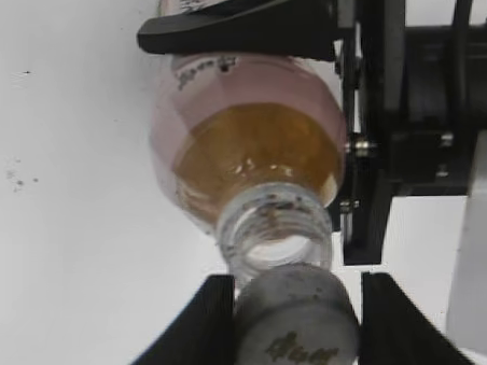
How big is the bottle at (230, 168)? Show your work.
Real span ≈ 5.7 cm
Opposite edges: (154, 163), (341, 177)
Span in the image = √((341 - 154)² + (177 - 163)²) = 188 px
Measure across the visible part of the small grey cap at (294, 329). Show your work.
Real span ≈ 2.6 cm
Opposite edges: (236, 331), (358, 328)
Span in the image = √((358 - 236)² + (331 - 328)²) = 122 px
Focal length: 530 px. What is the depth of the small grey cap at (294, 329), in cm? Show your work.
Depth = focal length × real span / span in the image = 530 × 2.6 / 122 = 11.3 cm
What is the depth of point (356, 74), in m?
0.197
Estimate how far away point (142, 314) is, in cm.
42.9
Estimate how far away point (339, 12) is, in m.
0.172
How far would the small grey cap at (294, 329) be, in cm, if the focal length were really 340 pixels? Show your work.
Depth = focal length × real span / span in the image = 340 × 2.6 / 122 = 7.2 cm
